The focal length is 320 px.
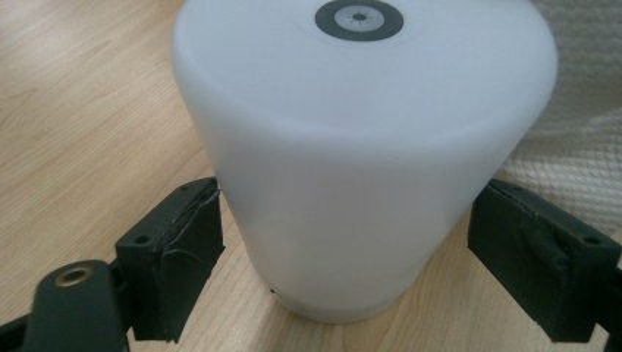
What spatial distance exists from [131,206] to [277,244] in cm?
13.5

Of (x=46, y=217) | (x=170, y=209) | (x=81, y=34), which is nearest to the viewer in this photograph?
(x=170, y=209)

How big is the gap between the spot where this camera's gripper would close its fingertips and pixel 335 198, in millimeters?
58

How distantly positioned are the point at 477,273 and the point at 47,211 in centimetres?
23.1

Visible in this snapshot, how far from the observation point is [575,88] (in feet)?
0.321

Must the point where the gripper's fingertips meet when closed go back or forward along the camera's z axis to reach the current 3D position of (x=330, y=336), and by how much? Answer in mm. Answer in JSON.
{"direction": "forward", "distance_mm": 27}

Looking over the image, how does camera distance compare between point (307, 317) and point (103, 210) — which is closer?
point (307, 317)

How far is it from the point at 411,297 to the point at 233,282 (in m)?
0.085

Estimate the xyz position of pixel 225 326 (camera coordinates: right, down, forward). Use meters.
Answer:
(-0.038, 0.068, 0.142)

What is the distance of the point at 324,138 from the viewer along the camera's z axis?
47 mm

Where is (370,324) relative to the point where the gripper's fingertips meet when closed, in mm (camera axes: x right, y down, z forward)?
(17, 61, 30)

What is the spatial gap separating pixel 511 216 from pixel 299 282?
6.2cm

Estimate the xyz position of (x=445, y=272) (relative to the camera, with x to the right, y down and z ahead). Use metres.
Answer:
(0.067, 0.048, 0.157)

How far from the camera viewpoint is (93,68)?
9.74 inches

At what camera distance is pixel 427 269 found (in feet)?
0.517

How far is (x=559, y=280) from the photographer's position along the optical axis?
61 millimetres

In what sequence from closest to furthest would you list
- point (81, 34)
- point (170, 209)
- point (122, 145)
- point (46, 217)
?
point (170, 209) < point (46, 217) < point (122, 145) < point (81, 34)

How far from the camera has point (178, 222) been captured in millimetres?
73

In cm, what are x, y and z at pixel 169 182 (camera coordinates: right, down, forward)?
(-8.2, 0.4, 18.6)

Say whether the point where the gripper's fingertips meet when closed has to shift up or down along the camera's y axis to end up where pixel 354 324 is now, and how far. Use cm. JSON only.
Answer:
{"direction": "down", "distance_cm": 6.1}

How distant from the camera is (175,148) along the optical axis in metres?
0.201

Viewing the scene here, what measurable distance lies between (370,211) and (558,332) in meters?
0.047

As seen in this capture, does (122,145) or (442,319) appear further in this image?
(122,145)

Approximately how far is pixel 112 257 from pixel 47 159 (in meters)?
0.089

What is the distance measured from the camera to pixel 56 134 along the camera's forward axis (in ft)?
0.680

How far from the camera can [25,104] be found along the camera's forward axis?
22.3 cm

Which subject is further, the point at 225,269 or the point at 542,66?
the point at 225,269
